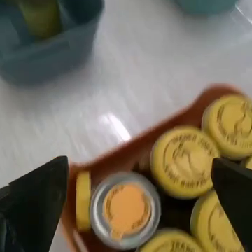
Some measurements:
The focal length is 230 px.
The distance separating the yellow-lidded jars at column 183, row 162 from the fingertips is 63 mm.
